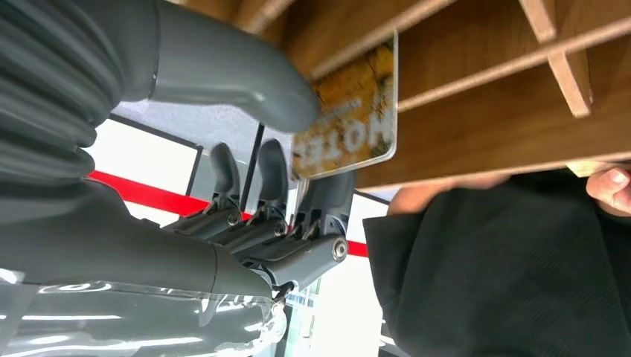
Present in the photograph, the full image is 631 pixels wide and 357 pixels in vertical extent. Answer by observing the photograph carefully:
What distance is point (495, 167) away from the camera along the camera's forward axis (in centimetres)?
9.0

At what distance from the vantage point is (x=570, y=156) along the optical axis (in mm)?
77

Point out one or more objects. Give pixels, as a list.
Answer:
- yellow card (350, 111)
